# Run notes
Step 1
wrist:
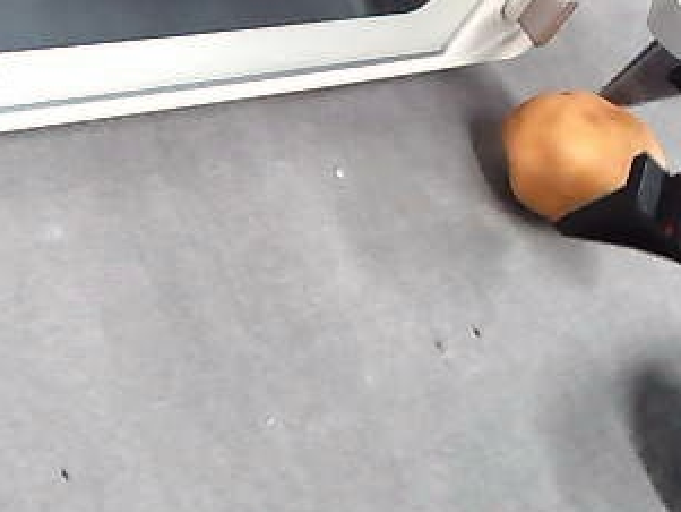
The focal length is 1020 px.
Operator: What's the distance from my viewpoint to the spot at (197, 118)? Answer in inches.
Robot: 19.2 in
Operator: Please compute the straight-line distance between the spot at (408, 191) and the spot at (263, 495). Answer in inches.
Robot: 7.3 in
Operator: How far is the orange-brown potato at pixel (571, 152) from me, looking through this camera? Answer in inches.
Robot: 20.4 in
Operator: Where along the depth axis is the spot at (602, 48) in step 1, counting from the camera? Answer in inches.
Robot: 25.9 in
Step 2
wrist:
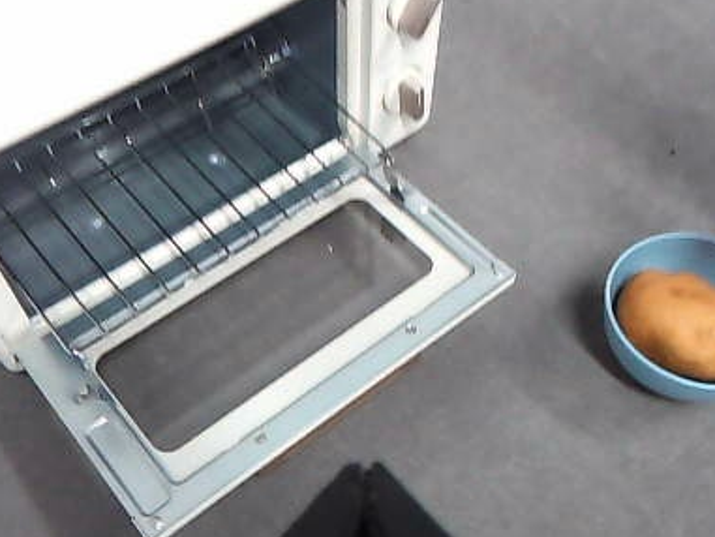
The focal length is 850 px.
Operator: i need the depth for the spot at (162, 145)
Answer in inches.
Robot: 25.3 in
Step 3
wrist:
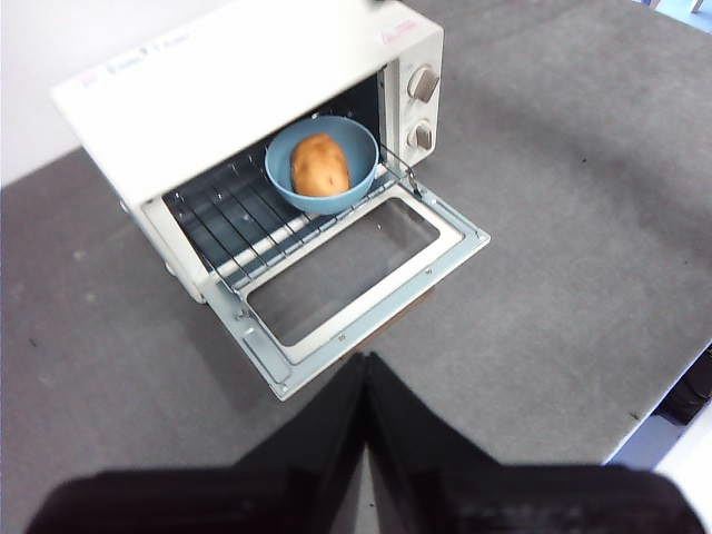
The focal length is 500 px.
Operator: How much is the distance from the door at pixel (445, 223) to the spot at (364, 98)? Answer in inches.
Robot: 7.0 in
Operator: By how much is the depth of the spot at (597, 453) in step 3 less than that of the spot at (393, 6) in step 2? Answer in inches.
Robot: 2.9 in
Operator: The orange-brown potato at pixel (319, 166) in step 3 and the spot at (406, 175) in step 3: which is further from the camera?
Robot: the spot at (406, 175) in step 3
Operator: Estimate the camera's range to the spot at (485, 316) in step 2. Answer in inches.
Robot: 24.0 in
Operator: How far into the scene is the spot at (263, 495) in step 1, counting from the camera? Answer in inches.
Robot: 15.9 in
